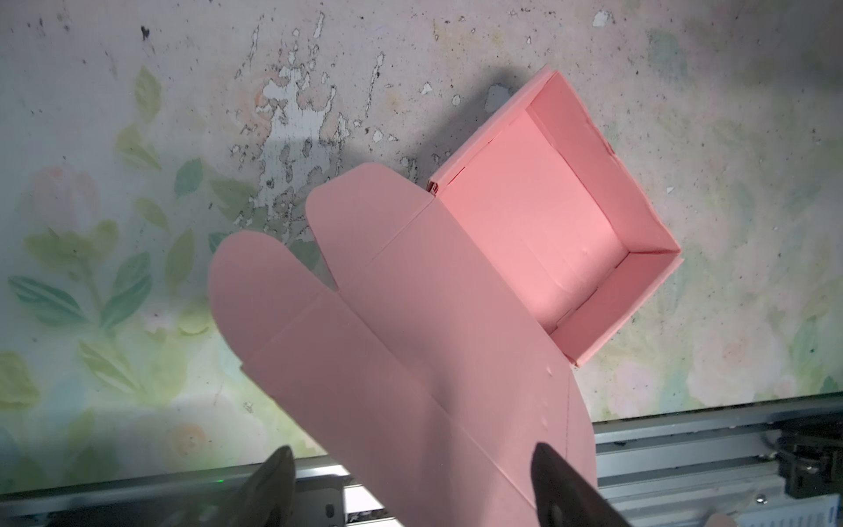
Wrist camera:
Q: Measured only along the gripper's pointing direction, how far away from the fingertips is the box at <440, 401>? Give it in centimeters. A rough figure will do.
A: about 2cm
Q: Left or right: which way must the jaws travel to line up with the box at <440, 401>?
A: right
